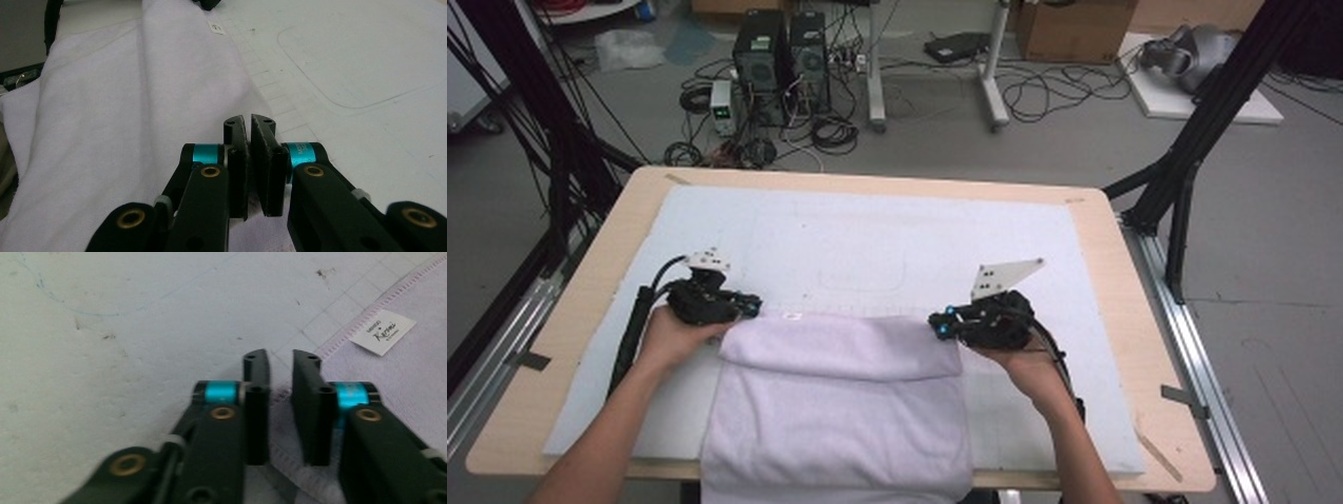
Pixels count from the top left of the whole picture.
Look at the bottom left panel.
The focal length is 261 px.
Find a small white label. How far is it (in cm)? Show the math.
Location: (382, 330)
Endpoints: (372, 318), (394, 343)
Size in pixels = sqrt((394 - 372)**2 + (343 - 318)**2) = 33 px
True size ~ 1.7 cm
Distance from the camera = focal length * true size / size in pixels = 261 * 1.7 / 33 = 13.4 cm
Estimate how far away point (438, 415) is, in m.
0.119
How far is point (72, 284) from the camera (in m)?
0.121
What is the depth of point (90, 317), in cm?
11.5
